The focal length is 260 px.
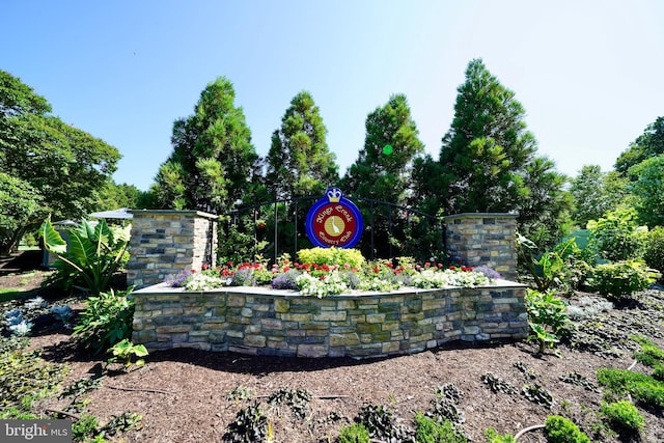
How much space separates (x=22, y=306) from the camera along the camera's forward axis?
207 inches

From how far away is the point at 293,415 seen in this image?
2.45m

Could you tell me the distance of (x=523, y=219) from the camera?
754 cm

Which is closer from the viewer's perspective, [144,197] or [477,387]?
[477,387]

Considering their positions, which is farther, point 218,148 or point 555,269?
point 218,148

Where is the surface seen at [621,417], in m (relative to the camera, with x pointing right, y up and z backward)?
(2.74, -1.86, -2.46)

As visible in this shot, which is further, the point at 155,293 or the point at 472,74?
the point at 472,74

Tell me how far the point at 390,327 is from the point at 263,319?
1.78m

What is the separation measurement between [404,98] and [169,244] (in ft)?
24.3

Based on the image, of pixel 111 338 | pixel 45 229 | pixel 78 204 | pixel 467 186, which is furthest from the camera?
pixel 78 204

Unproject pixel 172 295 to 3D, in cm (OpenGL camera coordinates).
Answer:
(-224, -104, -367)

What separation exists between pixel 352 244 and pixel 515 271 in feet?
11.0

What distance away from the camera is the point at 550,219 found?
755cm

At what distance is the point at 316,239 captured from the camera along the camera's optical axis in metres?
6.14

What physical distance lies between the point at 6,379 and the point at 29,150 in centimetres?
1275

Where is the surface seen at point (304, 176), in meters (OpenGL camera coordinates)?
(-0.81, 1.32, -7.67)

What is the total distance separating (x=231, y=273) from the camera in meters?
4.66

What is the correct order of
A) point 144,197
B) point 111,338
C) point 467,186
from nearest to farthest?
point 111,338, point 144,197, point 467,186

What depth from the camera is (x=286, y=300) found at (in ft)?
11.6

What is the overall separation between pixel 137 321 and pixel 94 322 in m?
0.60

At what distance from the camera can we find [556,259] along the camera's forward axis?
5609mm

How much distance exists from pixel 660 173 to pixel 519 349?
1361 centimetres

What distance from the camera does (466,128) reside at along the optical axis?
26.7 ft
